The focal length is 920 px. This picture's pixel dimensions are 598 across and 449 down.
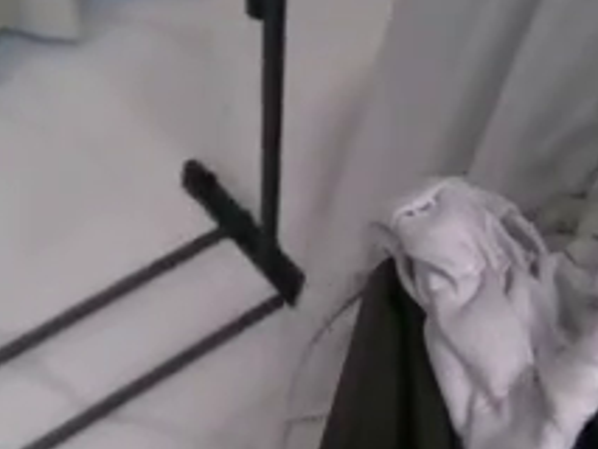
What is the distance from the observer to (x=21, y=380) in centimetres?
119.0

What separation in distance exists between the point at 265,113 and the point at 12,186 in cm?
50.3

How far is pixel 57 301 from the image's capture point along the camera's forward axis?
1.266 meters

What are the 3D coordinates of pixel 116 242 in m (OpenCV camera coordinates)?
(-0.257, 0.029, 1.331)

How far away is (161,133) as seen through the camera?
57.76 inches

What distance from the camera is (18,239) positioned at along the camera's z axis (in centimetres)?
132.7

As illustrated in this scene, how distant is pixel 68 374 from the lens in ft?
3.923

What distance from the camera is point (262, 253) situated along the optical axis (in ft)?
4.180

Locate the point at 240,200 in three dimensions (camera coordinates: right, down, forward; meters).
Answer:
(-0.084, -0.033, 1.395)

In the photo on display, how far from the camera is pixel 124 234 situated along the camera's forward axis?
4.404 feet

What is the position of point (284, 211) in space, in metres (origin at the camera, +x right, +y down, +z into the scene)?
(-0.017, -0.017, 1.382)

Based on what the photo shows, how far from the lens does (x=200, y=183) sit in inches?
53.59

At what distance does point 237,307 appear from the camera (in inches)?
49.96
